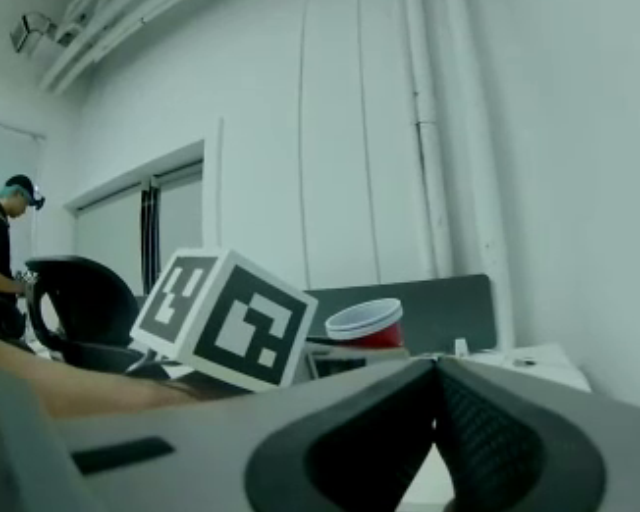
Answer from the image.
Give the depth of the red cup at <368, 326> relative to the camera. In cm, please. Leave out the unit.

26.0

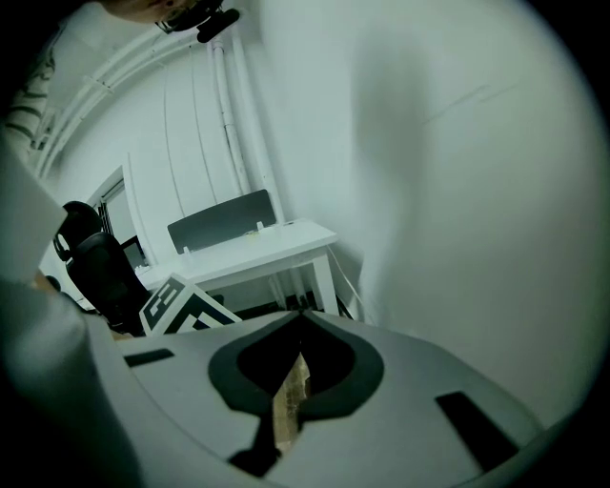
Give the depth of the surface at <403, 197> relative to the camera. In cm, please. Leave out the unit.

27.2

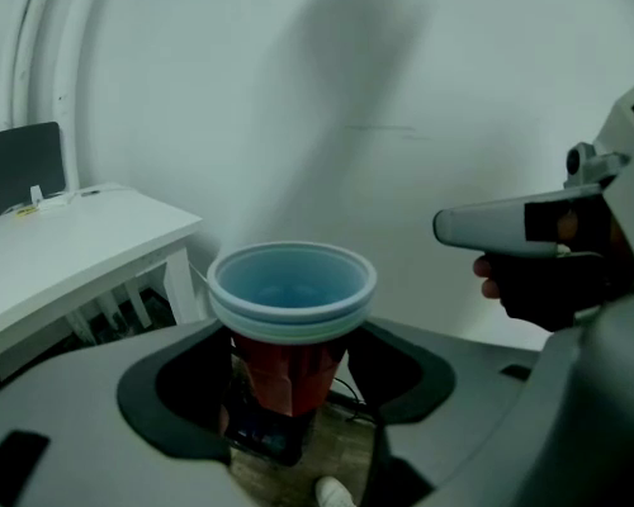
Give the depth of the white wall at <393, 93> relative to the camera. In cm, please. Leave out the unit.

25.2

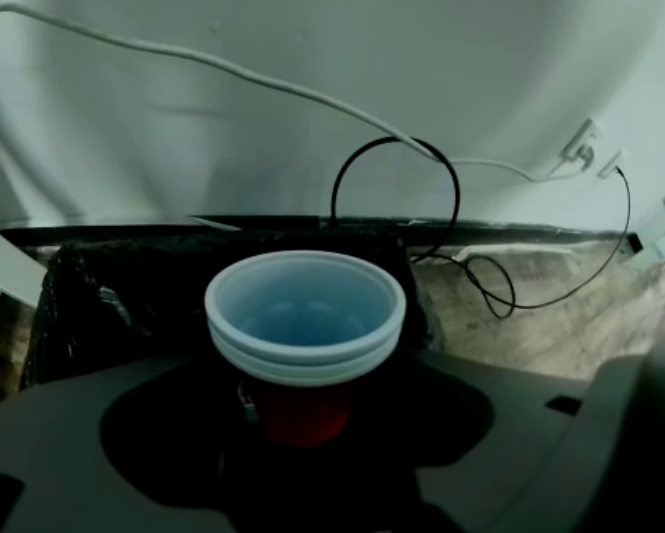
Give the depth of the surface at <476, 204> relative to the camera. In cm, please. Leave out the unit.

40.7

